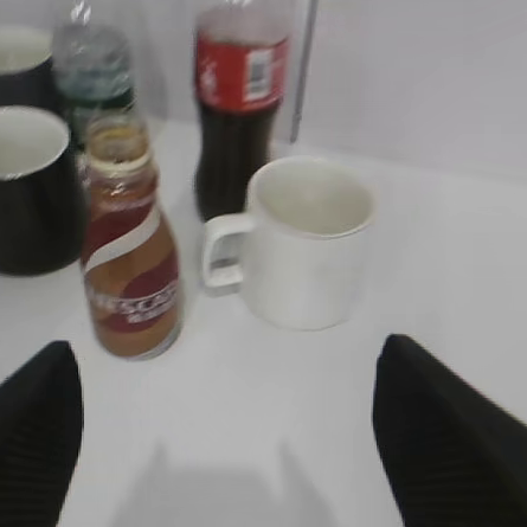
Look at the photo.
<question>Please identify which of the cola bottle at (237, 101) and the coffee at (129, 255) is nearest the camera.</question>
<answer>The coffee</answer>
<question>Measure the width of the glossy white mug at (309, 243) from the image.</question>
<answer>9.4 cm</answer>
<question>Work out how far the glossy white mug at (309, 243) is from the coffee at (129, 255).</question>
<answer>9.7 cm</answer>
